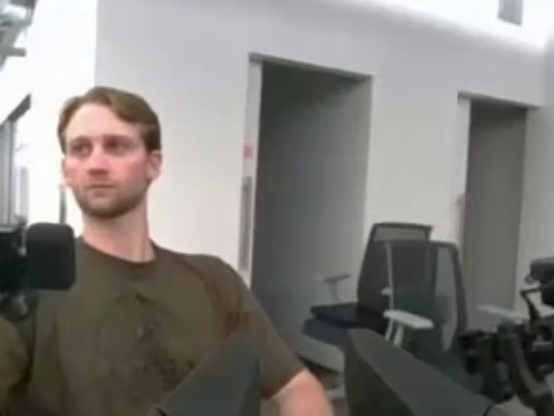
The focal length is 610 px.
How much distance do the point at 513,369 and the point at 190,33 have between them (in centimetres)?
310.6

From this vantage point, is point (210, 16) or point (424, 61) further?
point (424, 61)

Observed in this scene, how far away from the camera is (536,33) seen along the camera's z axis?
15.006ft

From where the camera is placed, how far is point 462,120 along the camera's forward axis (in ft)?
14.24

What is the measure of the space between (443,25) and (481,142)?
3.111ft

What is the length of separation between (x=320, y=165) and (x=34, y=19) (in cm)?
213.2

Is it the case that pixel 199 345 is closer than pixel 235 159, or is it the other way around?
pixel 199 345

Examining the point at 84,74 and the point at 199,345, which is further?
the point at 84,74

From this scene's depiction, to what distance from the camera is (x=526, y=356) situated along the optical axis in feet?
2.57

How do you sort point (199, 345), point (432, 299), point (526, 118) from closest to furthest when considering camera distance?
point (199, 345) → point (432, 299) → point (526, 118)

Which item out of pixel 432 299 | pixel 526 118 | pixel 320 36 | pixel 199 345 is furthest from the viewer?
pixel 526 118

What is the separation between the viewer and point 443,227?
14.156 ft

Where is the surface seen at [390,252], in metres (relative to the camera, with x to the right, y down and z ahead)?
(0.608, 0.242, 3.342)

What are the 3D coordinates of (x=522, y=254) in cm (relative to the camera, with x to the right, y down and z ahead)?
(169.5, 32.4, 430.1)

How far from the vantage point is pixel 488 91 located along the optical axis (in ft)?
14.48

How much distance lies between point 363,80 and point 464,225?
1.42 meters

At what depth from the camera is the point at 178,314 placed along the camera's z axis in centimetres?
93.7

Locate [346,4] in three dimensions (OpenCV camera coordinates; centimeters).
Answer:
(43.2, -125.7, 395.9)

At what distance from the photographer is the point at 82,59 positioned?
11.095ft

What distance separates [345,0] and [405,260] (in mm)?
1702

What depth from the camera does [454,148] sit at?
4318mm

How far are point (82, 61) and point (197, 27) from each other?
2.199 ft

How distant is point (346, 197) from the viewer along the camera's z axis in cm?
407.2
